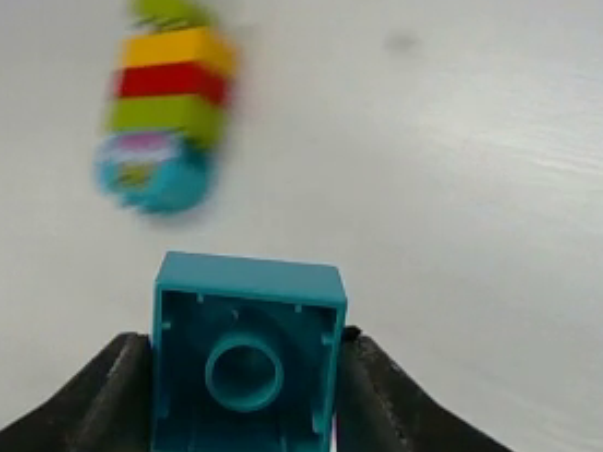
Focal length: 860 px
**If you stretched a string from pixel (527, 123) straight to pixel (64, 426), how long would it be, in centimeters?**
approx 33.1 cm

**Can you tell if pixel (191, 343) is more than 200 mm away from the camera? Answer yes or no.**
No.

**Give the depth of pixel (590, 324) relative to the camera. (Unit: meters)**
Looks like 0.357 m.

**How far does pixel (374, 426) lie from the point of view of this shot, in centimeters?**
Somewhere near 10.0 cm.

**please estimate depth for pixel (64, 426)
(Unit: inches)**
Pixel (64, 426) sits about 3.8 in away.

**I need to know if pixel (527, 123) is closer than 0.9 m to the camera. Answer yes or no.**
Yes.

